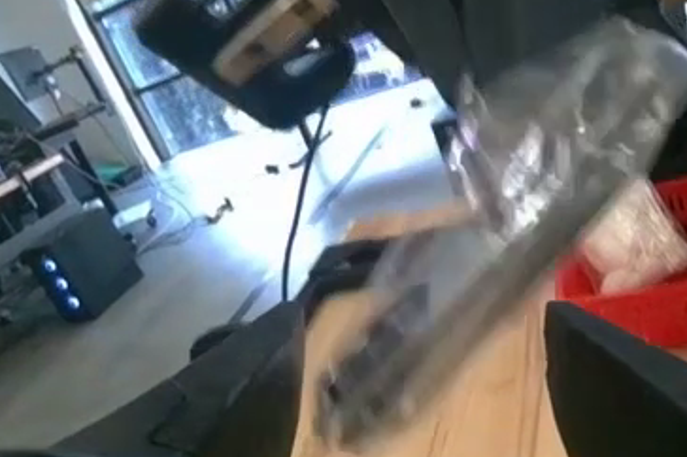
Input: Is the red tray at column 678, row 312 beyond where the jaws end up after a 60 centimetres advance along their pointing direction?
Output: no
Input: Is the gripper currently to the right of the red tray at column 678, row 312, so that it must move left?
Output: no
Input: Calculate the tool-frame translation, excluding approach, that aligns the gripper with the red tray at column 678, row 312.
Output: right by 18.1 centimetres, then down by 13.1 centimetres
